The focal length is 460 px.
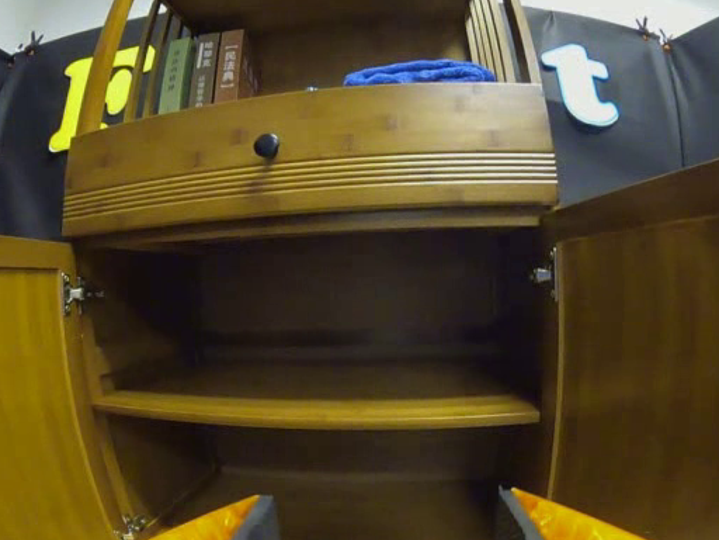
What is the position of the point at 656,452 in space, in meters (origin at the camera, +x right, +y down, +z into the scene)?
(0.199, 0.135, 0.230)

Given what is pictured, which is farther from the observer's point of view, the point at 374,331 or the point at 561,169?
the point at 561,169

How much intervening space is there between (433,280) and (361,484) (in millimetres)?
472

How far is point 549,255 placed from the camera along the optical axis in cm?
42.2

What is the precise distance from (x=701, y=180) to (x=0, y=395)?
1.924ft

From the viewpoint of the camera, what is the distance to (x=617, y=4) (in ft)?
3.60

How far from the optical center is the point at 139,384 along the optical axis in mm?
579

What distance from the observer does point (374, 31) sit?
854mm

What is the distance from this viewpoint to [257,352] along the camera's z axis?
0.82 metres

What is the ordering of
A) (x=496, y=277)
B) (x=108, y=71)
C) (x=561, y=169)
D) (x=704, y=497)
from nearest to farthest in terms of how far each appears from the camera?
(x=704, y=497), (x=108, y=71), (x=496, y=277), (x=561, y=169)

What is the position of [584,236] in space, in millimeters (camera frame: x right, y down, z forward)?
(192, -35, 350)

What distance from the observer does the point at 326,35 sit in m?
0.86

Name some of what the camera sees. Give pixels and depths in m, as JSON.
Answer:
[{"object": "blue cloth", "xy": [420, 73], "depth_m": 0.525}, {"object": "shelf", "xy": [319, 408], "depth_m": 0.490}, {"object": "cabinet", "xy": [319, 246], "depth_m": 0.827}, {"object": "knob", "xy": [267, 145], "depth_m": 0.422}]

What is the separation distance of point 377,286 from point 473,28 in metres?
0.61

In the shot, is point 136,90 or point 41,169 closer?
point 136,90

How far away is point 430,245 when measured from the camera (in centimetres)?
81.6

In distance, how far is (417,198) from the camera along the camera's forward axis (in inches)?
16.74

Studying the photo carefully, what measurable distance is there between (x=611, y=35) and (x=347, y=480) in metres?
1.59
